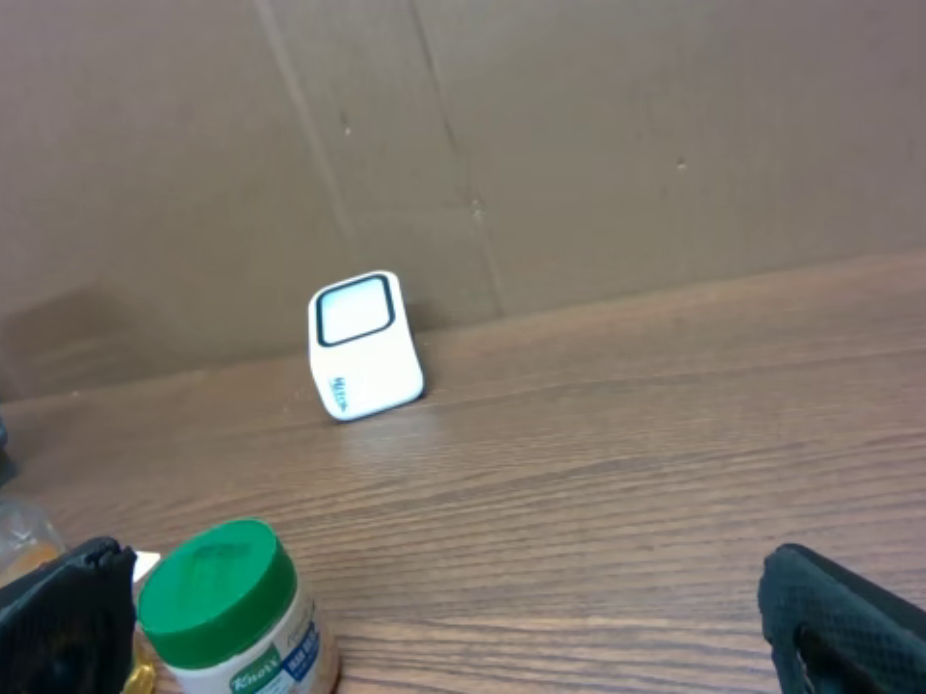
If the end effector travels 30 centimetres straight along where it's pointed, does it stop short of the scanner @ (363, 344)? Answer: Yes.
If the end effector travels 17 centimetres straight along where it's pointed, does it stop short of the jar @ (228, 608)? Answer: No.
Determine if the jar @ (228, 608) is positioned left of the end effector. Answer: Yes.
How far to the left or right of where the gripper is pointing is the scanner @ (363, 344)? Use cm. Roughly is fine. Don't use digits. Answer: Left nine centimetres.
